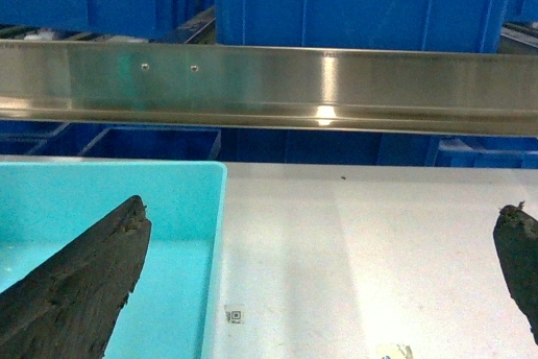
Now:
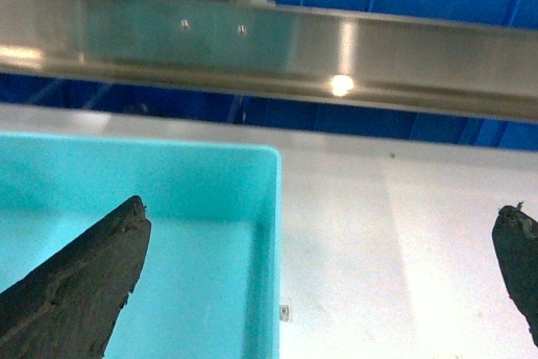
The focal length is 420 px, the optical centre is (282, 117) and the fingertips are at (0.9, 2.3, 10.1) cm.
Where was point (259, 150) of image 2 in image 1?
[207, 165]
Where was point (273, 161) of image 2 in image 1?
[219, 173]
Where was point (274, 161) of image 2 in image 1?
[220, 173]
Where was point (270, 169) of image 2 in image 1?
[216, 182]
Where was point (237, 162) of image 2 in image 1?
[188, 177]
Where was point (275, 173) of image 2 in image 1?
[220, 185]
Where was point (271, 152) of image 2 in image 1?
[219, 166]
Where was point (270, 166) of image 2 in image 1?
[216, 179]
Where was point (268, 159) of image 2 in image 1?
[215, 172]
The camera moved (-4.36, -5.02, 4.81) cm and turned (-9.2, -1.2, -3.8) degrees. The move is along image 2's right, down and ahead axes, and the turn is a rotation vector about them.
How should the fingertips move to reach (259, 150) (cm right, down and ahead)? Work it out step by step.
Match in image 1: (207, 165)
Lens distortion: small
Corrected for the turn = (207, 165) rotated by (9.2, 1.2, 3.8) degrees = (216, 93)
Parallax in y = 93 - 150 = -57 px
Pixels from centre = 93 - 117 = -24 px
Depth = (focal length * move down - pixels from centre * move ahead) / parallax = (420 * (-5.02) - (-24) * 4.81) / (-57) = (-2108.4 - (-115.44)) / (-57) = -1992.96 / (-57) = 35.0 cm
Right of the camera = (x - centre x) * depth / focal length = (259 - 282) * 35.0 / 420 = -1.9 cm
Down from the camera = (y - centre y) * depth / focal length = (150 - 117) * 35.0 / 420 = 2.8 cm
From the fingertips = (right, down, depth) - fingertips = (-1.9, 2.8, 35.0) - (0.9, 2.3, 10.1) = (-2.8, 0.5, 24.9) cm
Would closing now pinch that exact spot? no
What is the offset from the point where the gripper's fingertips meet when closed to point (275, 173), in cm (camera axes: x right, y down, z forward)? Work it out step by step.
Match in image 1: (220, 185)
Lens distortion: small
Corrected for the turn = (220, 185) rotated by (9.2, 1.2, 3.8) degrees = (228, 113)
Parallax in y = 113 - 173 = -60 px
Pixels from centre = 113 - 117 = -4 px
Depth = (focal length * move down - pixels from centre * move ahead) / parallax = (420 * (-5.02) - (-4) * 4.81) / (-60) = (-2108.4 - (-19.24)) / (-60) = -2089.16 / (-60) = 34.8 cm
Right of the camera = (x - centre x) * depth / focal length = (275 - 282) * 34.8 / 420 = -0.6 cm
Down from the camera = (y - centre y) * depth / focal length = (173 - 117) * 34.8 / 420 = 4.6 cm
From the fingertips = (right, down, depth) - fingertips = (-0.6, 4.6, 34.8) - (0.9, 2.3, 10.1) = (-1.5, 2.3, 24.7) cm
Would closing now pinch that exact spot? no
